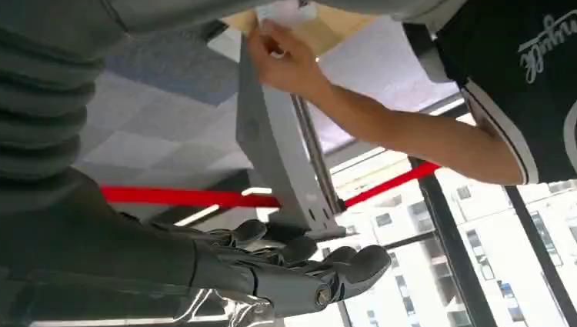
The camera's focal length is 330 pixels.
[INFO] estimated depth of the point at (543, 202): 2.75 metres
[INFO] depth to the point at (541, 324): 2.59 metres
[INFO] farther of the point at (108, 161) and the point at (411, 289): The point at (411, 289)
